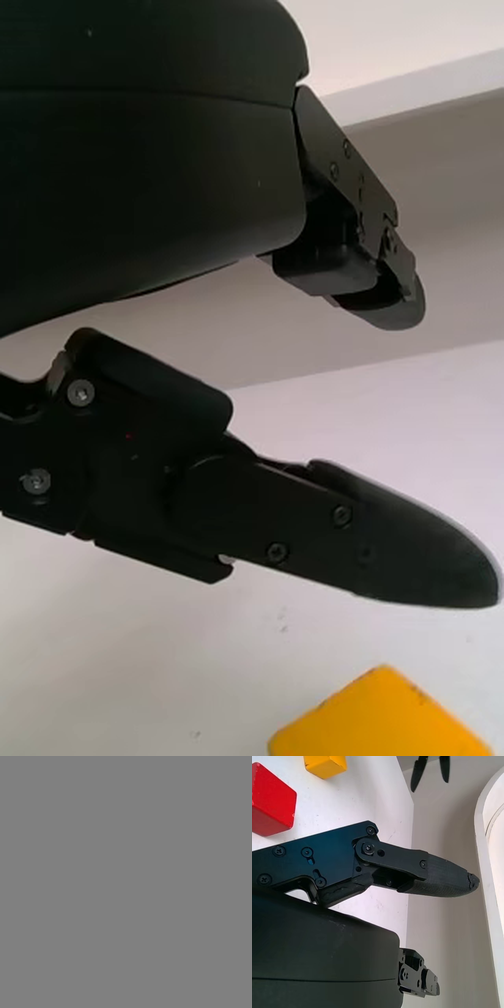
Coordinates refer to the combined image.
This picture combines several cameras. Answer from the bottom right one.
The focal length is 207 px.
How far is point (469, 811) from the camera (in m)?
0.961
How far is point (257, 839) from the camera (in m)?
0.235
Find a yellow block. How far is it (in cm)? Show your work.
Location: (325, 765)
Edges: (305, 767), (346, 767)
Size in pixels = 346 − 305 = 41 px
True size ≈ 6.4 cm
Distance = focal length × true size ÷ size in pixels = 207 × 6.4 ÷ 41 = 32.3 cm
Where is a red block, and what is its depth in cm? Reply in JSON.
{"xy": [259, 800], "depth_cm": 19.1}
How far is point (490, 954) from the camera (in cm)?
66.5
